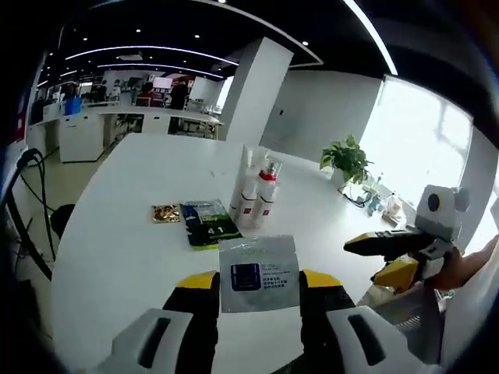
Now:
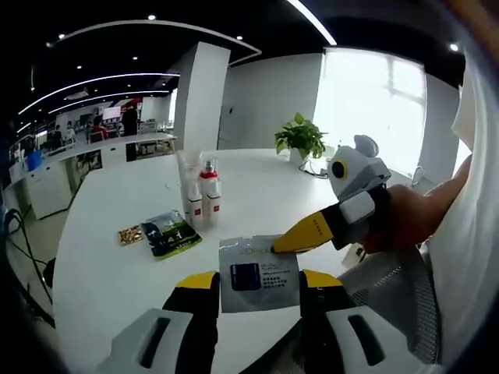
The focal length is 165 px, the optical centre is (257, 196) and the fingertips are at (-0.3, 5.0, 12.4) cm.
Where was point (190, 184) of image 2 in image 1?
[248, 181]
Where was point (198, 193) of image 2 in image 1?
[254, 193]
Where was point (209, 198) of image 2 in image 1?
[262, 200]
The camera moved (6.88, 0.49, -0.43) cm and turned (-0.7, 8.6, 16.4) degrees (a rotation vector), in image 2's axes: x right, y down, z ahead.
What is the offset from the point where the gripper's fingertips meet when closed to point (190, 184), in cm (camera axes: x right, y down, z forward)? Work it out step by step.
Same point in image 1: (248, 181)
Lens distortion: too large to triangulate
Depth ≈ 33.9 cm
Right of the camera ≈ -14.5 cm
Down from the camera ≈ -2.8 cm
From the fingertips = (right, down, depth) - fingertips = (-14.5, -2.8, 33.9) - (-0.3, 5.0, 12.4) = (-14.2, -7.8, 21.5) cm
Between the fingers? no
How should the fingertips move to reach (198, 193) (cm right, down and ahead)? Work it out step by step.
Same point in image 1: (254, 193)
Lens distortion: too large to triangulate
Depth ≈ 34.3 cm
Right of the camera ≈ -12.8 cm
Down from the camera ≈ -0.7 cm
From the fingertips = (right, down, depth) - fingertips = (-12.8, -0.7, 34.3) - (-0.3, 5.0, 12.4) = (-12.5, -5.7, 21.9) cm
Between the fingers? no
